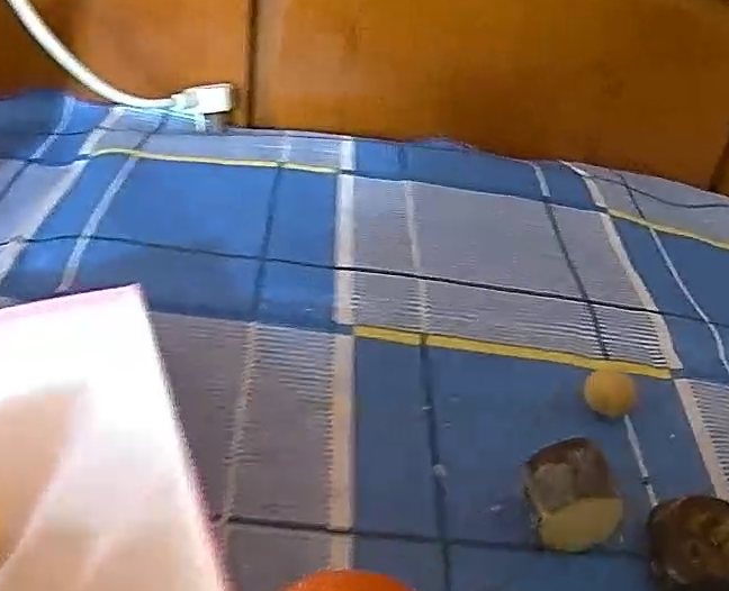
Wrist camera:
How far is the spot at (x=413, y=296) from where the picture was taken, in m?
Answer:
0.348m
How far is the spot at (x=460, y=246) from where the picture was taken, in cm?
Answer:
39.2cm
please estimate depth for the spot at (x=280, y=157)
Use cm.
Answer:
44.9cm
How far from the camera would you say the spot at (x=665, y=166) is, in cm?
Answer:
54.3cm
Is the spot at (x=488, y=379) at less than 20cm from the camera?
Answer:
no
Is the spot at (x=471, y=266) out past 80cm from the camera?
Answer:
no
